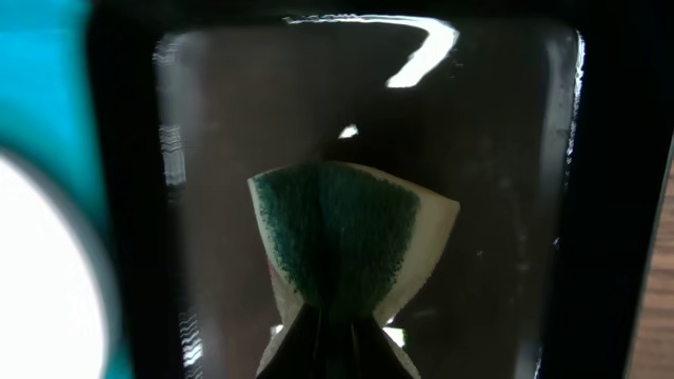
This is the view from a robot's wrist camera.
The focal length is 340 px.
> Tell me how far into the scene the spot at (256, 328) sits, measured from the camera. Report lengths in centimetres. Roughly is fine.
17
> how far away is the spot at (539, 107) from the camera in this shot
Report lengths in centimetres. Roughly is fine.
13
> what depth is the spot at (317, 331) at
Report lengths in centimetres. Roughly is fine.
8
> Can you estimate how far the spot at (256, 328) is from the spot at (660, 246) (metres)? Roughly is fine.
0.18
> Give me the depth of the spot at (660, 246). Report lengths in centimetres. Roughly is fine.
14
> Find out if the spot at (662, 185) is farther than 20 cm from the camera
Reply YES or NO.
NO
